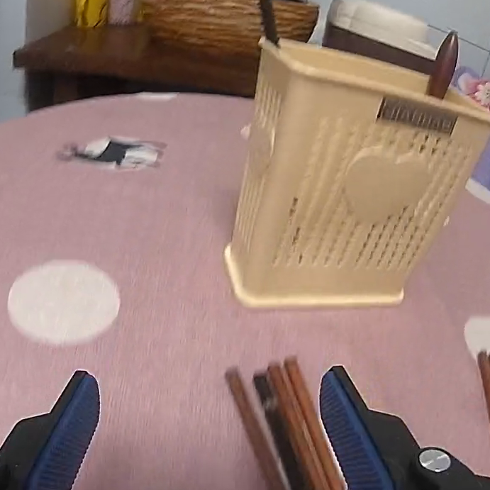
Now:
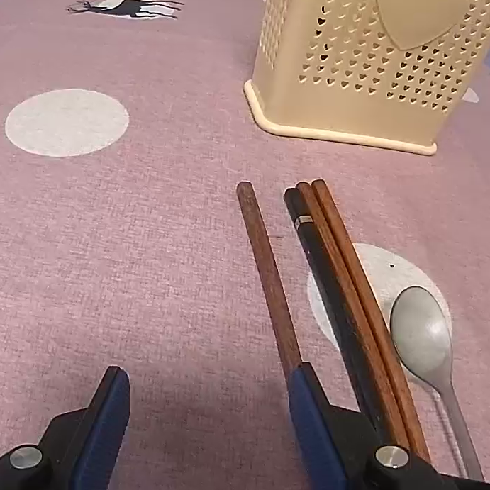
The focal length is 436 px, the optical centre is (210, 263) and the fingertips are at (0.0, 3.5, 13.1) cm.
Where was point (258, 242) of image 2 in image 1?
[238, 427]
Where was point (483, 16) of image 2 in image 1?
[445, 180]
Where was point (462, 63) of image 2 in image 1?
[426, 223]
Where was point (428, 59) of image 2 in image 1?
[393, 226]
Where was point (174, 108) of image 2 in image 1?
[160, 283]
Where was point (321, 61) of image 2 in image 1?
[293, 244]
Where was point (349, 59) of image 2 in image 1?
[319, 239]
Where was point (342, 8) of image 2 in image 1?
[312, 197]
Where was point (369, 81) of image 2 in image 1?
[337, 253]
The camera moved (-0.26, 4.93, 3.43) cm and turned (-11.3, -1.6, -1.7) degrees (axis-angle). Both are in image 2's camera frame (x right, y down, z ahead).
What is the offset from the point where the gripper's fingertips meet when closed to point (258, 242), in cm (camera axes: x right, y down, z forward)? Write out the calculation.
Same point in image 1: (238, 427)
Lens distortion: too large to triangulate
Depth ≈ 18.4 cm
Right of the camera = (x - centre x) * depth / focal length = (258 - 210) * 18.4 / 436 = 2.0 cm
Down from the camera = (y - centre y) * depth / focal length = (242 - 263) * 18.4 / 436 = -0.9 cm
Offset = (right, down, depth) - fingertips = (2.0, -0.9, 18.4) - (0.0, 3.5, 13.1) = (2.0, -4.4, 5.3) cm
Between the fingers? no
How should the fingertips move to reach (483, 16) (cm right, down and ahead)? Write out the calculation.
Same point in image 1: (445, 180)
Lens distortion: too large to triangulate
Depth ≈ 18.0 cm
Right of the camera ≈ 15.4 cm
Down from the camera ≈ -13.9 cm
Offset = (right, down, depth) - fingertips = (15.4, -13.9, 18.0) - (0.0, 3.5, 13.1) = (15.4, -17.4, 4.9) cm
Between the fingers? no
